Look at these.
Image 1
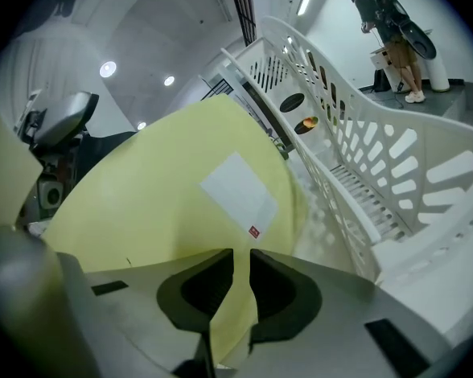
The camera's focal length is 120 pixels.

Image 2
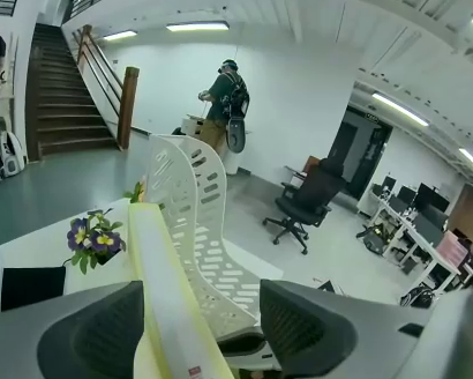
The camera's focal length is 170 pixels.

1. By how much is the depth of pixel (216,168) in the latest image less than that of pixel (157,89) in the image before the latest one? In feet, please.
12.9 ft
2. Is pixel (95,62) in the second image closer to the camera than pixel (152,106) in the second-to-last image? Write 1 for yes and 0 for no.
1
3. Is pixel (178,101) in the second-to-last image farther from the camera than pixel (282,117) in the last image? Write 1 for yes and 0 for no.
1
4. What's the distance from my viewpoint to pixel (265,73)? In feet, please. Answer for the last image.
8.4 ft
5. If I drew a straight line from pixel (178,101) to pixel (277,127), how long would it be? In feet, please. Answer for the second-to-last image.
20.8 ft
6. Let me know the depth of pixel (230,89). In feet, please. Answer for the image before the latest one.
16.2 ft
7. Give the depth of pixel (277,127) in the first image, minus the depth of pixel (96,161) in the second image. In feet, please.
1.1 ft
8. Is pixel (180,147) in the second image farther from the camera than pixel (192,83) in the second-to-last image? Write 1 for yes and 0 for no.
0
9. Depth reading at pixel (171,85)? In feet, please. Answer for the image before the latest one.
15.0 ft
